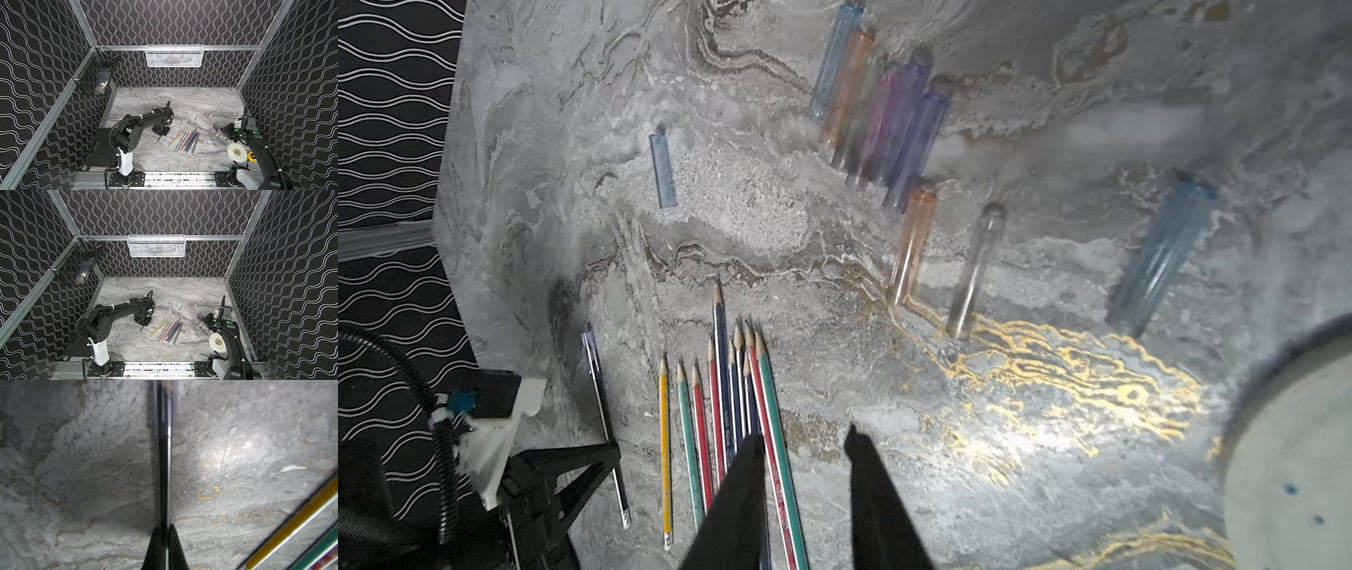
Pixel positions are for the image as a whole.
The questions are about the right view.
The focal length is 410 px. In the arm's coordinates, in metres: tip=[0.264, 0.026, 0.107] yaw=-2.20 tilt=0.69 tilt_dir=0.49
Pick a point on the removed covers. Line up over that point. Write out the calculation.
Removed covers: at (887, 119)
Where the gripper would land: (958, 317)
Error right in the picture ≈ -0.035 m
Error up in the picture ≈ 0.076 m
Picture right, in the arm's axes = (cos(yaw), sin(yaw)) = (cos(-2.20), sin(-2.20)) = (-0.589, -0.808)
Picture up, in the arm's axes = (-sin(yaw), cos(yaw)) = (0.808, -0.589)
Move = error right * picture right + error up * picture up = -0.035 * (-0.589, -0.808) + 0.076 * (0.808, -0.589) = (0.082, -0.016) m
New position = tip + move = (0.264, 0.026) + (0.082, -0.016) = (0.346, 0.010) m
Length of the move = sqrt(0.082^2 + (-0.016)^2) = 0.084 m
Lined up before the move (within 0.02 m)? 0.084 >= 0.02, so no
